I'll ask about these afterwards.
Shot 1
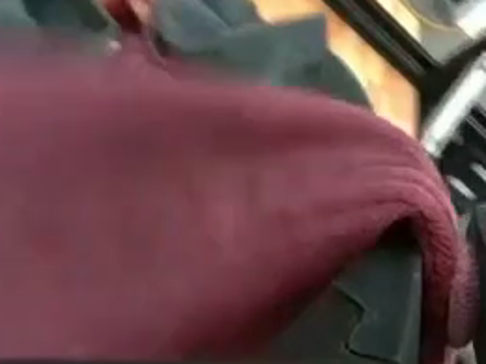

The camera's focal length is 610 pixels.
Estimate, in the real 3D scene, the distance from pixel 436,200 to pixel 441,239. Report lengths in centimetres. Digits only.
0.8
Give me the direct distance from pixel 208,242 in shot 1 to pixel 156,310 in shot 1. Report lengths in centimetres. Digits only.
1.6
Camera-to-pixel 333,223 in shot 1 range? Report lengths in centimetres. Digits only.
9.6
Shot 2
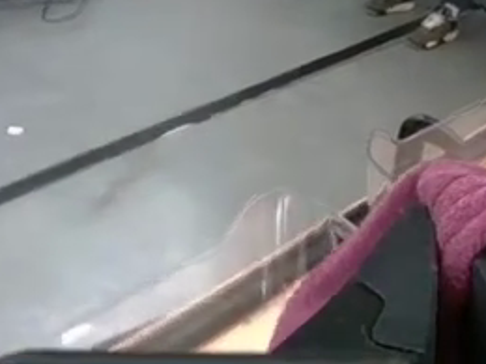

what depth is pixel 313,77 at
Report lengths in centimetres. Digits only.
246.0
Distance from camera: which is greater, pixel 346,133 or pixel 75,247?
pixel 346,133
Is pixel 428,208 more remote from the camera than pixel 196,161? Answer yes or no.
no
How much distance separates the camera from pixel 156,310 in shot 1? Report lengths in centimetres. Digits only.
11.1
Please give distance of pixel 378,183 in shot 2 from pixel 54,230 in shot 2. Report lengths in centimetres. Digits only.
144.5
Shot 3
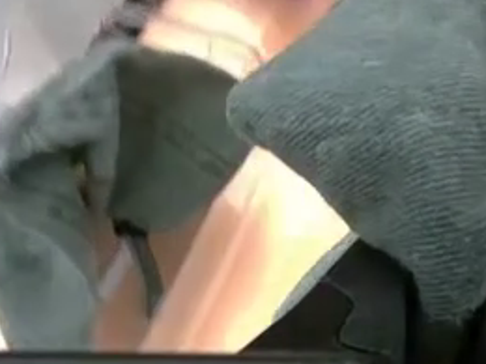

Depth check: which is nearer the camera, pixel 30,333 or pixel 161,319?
pixel 30,333
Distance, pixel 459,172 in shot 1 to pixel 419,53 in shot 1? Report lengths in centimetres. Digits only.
19.9
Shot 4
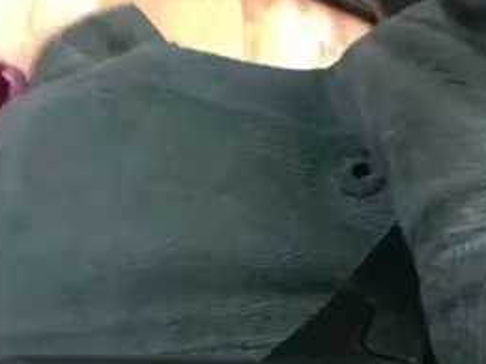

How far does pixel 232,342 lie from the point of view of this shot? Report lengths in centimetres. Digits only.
9.9
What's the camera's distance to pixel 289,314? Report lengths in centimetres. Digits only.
9.9
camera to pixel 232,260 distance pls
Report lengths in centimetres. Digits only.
10.3
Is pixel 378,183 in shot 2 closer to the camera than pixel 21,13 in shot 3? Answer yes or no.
yes
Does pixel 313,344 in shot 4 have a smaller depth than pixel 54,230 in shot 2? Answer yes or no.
yes
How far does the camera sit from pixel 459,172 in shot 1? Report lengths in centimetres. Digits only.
89.6
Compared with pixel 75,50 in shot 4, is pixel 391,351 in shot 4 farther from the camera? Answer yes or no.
no
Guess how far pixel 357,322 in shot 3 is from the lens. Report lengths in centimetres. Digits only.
6.6
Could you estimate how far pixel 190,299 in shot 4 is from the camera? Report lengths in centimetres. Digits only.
10.2
